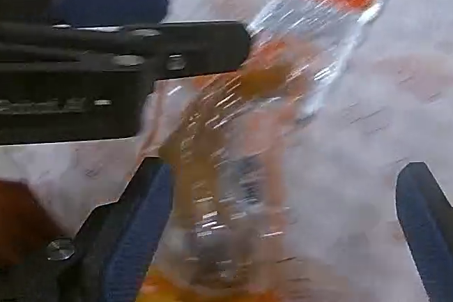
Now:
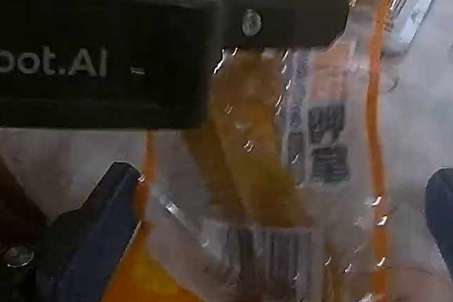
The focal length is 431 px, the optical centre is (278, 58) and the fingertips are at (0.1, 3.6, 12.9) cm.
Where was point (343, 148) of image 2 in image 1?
[260, 183]
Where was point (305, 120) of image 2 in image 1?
[237, 165]
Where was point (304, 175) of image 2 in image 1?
[235, 201]
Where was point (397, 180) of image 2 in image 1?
[297, 204]
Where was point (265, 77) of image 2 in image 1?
[214, 139]
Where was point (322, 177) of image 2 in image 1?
[245, 202]
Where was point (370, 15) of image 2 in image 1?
[287, 92]
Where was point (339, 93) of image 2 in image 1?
[261, 147]
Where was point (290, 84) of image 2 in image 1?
[227, 142]
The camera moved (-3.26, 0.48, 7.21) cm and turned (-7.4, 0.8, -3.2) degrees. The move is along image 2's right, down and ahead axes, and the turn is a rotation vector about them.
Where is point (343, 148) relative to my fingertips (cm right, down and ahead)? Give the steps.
Match in image 1: (260, 183)
Lens distortion: small
Without the rotation = (260, 183) rotated by (7.4, -0.8, 3.2) degrees = (249, 123)
Parallax in x = 249 - 343 = -94 px
Pixels from centre = 249 - 278 = -29 px
Depth = (focal length × move right - pixels from centre × move ahead) / parallax = (431 × (-3.26) - (-29) × 7.21) / (-94) = (-1405.06 - (-209.09)) / (-94) = -1195.97 / (-94) = 12.7 cm
Right of the camera = (x - centre x) × depth / focal length = (343 - 278) × 12.7 / 431 = 1.9 cm
Down from the camera = (y - centre y) × depth / focal length = (148 - 58) × 12.7 / 431 = 2.7 cm
Offset = (right, down, depth) - fingertips = (1.9, 2.7, 12.7) - (0.1, 3.6, 12.9) = (1.8, -0.9, -0.2) cm
Would the fingertips close on that exact spot? yes
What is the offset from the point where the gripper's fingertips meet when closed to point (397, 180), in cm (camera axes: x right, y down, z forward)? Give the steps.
Match in image 1: (297, 204)
Lens distortion: noticeable, but triangulation still works here
Without the rotation = (297, 204) rotated by (7.4, -0.8, 3.2) degrees = (284, 145)
Parallax in x = 284 - 397 = -113 px
Pixels from centre = 284 - 278 = 6 px
Depth = (focal length × move right - pixels from centre × move ahead) / parallax = (431 × (-3.26) - 6 × 7.21) / (-113) = (-1405.06 - 43.26) / (-113) = -1448.32 / (-113) = 12.8 cm
Right of the camera ≈ 3.7 cm
Down from the camera ≈ 3.8 cm
Offset = (right, down, depth) - fingertips = (3.7, 3.8, 12.8) - (0.1, 3.6, 12.9) = (3.6, 0.2, -0.1) cm
Would the fingertips close on that exact spot? maybe
